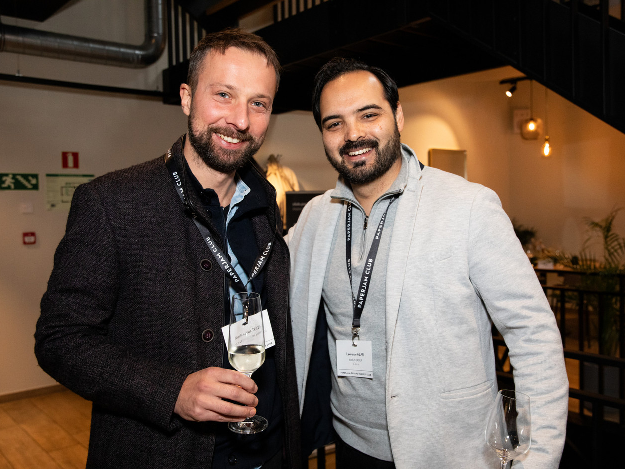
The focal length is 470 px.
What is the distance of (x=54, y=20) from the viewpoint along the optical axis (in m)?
5.19

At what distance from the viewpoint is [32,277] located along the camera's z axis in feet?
16.9

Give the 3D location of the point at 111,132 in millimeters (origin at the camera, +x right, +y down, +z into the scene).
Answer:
(-2321, -1181, 5533)

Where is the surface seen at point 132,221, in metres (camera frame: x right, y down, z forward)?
(-0.49, -0.04, 1.30)

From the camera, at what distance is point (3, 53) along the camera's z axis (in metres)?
4.90

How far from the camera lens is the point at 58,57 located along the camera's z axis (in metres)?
4.85

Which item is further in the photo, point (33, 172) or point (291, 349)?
point (33, 172)

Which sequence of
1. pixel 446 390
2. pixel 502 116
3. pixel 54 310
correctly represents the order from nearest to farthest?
pixel 54 310 < pixel 446 390 < pixel 502 116

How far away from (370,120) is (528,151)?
9323 millimetres

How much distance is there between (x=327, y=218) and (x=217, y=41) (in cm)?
73

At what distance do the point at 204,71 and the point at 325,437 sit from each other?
140 cm

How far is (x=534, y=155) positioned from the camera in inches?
383

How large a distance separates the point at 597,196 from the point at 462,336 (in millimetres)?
8476

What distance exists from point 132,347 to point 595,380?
449cm

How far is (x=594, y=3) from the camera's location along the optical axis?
7.01m

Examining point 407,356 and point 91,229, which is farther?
point 407,356

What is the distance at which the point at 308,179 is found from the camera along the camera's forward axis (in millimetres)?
7161

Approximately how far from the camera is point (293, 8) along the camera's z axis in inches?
274

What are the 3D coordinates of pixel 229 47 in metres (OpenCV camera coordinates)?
(-0.26, -0.58, 1.48)

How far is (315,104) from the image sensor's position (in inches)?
76.9

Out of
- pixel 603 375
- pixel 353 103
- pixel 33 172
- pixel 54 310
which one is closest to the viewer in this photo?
pixel 54 310

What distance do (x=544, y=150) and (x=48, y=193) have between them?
7.89 m

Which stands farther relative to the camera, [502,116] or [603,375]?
[502,116]
